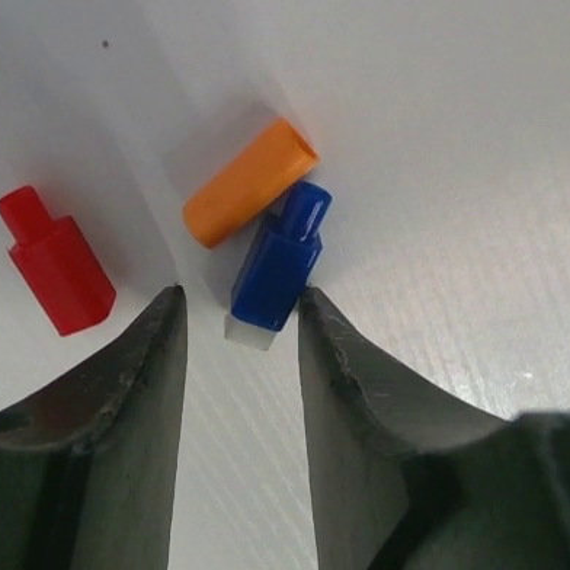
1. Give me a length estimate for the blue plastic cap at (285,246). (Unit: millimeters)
approximately 35 millimetres
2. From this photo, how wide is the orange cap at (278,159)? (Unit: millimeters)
approximately 12 millimetres
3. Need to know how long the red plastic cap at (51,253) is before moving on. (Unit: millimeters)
approximately 34 millimetres
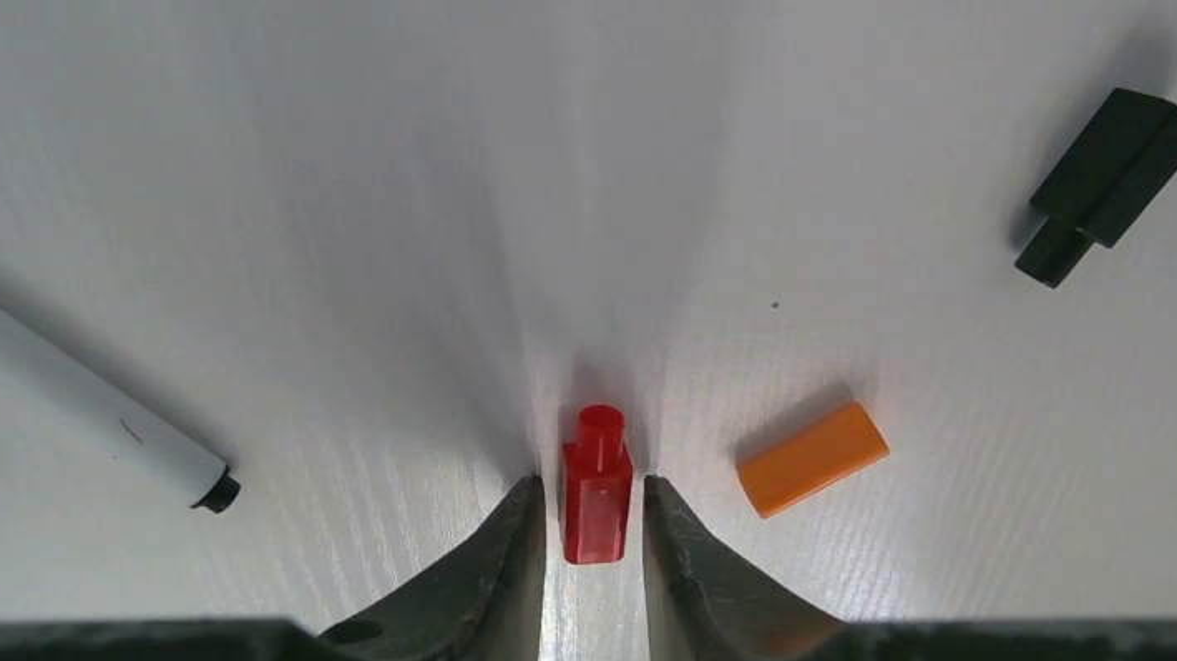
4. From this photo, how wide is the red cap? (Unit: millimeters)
approximately 13 millimetres
